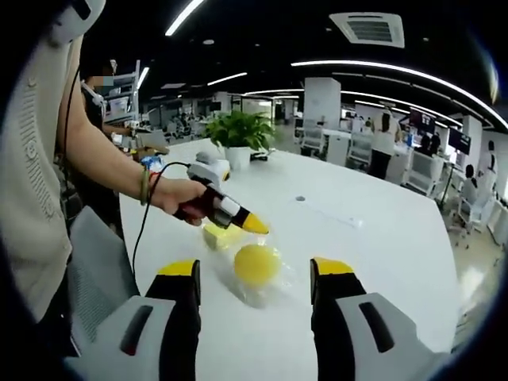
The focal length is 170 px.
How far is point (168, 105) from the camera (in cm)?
490.2
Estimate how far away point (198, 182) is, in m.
0.293
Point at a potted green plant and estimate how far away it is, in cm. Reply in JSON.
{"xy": [239, 131], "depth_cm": 81.4}
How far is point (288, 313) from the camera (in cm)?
23.9
